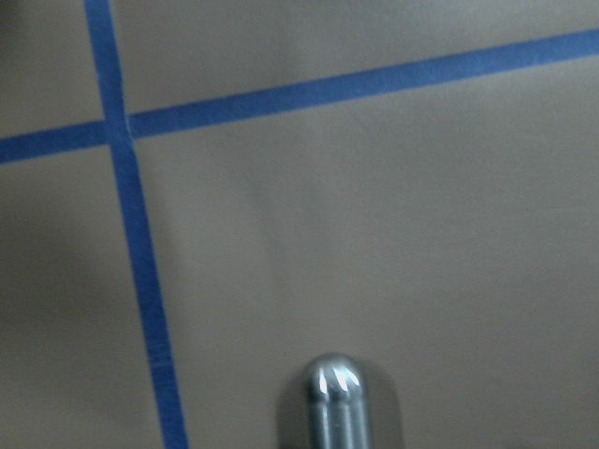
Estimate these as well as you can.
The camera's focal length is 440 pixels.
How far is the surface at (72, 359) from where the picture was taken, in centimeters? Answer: 17.1 cm
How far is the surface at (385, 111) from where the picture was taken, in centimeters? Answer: 16.4 cm
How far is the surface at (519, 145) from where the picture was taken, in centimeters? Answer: 16.3 cm
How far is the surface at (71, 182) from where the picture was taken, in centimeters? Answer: 16.8 cm
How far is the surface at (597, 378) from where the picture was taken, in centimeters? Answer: 16.5 cm
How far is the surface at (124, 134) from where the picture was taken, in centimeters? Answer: 16.7 cm
